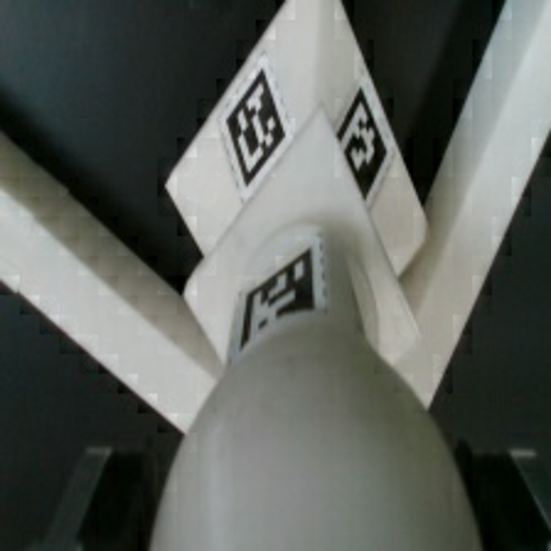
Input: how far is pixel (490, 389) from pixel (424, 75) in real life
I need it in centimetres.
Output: 10.4 cm
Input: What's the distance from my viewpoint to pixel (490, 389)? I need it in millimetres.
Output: 211 mm
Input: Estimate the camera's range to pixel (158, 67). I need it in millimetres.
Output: 178 mm
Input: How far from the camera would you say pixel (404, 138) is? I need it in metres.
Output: 0.186 m
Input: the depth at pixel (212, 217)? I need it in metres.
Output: 0.152 m
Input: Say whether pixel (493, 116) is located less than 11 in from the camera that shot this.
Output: yes
